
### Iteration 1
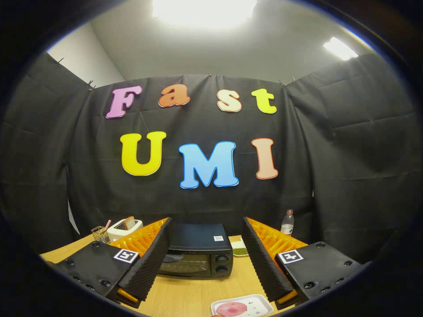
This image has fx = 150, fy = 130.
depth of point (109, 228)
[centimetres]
43.0 cm.

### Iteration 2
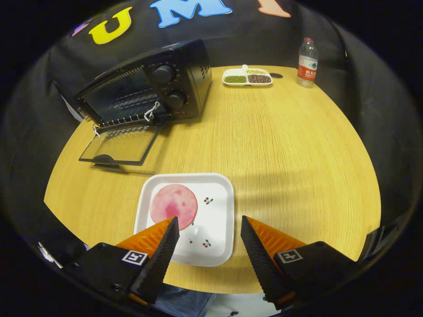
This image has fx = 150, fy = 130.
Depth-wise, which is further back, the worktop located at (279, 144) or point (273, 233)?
The worktop located at (279, 144).

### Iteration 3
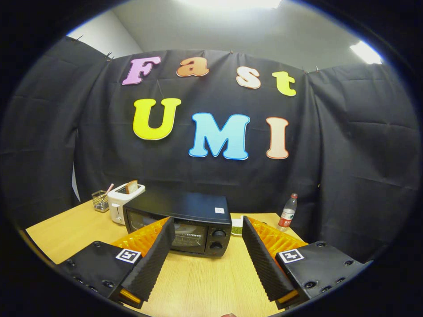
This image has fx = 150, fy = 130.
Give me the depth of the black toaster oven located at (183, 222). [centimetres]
35.0 cm.
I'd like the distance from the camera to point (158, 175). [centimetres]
85.9 cm.
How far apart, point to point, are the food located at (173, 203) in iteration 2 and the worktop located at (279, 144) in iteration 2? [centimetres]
21.2 cm.
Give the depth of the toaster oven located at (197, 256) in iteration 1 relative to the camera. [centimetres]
32.0 cm.
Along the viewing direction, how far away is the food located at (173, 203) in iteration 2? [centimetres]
21.5 cm.
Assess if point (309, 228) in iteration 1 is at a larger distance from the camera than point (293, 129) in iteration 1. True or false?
False.
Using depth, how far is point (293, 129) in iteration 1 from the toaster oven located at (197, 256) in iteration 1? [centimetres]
107.1 cm.
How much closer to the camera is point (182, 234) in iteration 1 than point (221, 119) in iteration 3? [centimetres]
43.8 cm.
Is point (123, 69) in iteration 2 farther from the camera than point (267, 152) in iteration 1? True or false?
False.
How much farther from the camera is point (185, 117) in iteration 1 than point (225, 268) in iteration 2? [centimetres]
78.7 cm.
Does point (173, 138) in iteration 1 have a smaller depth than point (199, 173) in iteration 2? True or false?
False.
